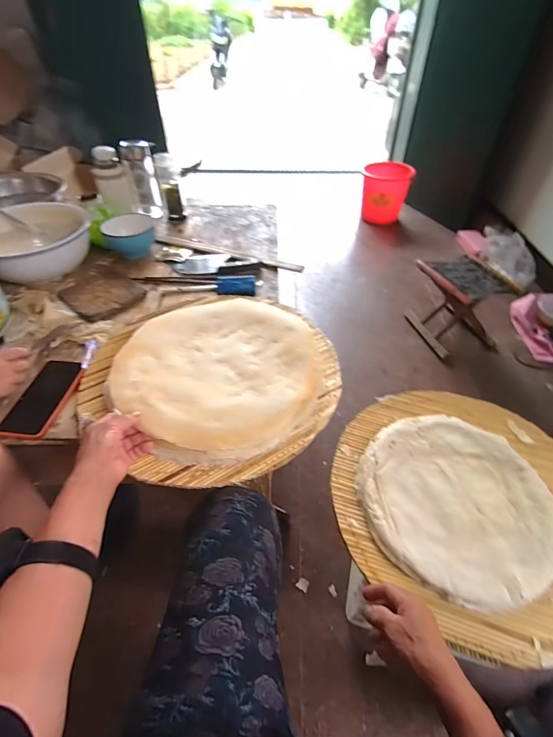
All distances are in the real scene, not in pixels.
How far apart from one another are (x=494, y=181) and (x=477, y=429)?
1.657m

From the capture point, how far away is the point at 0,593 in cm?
33.1

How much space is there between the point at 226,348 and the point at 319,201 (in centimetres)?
217.1

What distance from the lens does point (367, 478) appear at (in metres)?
0.707

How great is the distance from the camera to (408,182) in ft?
6.845

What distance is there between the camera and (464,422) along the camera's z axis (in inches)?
31.57

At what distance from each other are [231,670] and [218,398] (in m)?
0.332

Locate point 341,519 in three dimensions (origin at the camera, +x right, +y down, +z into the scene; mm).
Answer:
(121, 280, 670)

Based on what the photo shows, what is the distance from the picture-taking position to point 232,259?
3.188 feet

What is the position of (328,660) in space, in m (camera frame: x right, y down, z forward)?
(0.109, 0.616, 0.763)

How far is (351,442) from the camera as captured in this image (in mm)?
789

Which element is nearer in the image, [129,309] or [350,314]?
[129,309]

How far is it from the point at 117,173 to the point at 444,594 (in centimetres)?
128.8

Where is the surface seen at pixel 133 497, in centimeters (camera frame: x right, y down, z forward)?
(-38.6, 35.0, 97.8)

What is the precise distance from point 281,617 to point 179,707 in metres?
0.504

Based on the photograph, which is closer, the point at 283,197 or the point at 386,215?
the point at 386,215

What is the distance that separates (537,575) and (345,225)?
2.256m

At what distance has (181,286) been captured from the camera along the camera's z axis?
89.0 cm

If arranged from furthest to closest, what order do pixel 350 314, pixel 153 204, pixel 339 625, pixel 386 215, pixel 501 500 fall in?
pixel 386 215, pixel 350 314, pixel 153 204, pixel 339 625, pixel 501 500

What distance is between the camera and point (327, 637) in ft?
2.587

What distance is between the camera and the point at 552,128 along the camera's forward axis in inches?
62.30

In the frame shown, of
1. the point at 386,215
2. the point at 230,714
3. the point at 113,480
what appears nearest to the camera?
the point at 230,714

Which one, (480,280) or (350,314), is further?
(350,314)
